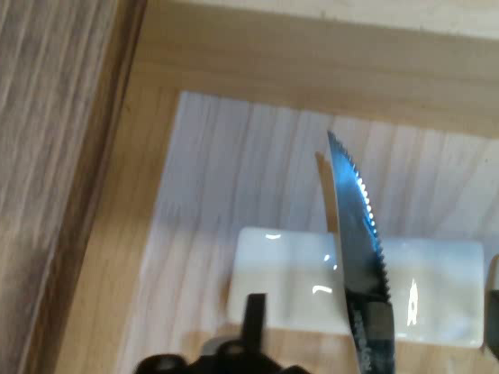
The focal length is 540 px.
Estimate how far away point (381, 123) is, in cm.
25.3
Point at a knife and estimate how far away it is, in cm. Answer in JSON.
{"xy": [370, 313], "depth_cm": 21.8}
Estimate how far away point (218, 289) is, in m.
0.256
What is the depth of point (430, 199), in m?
0.244
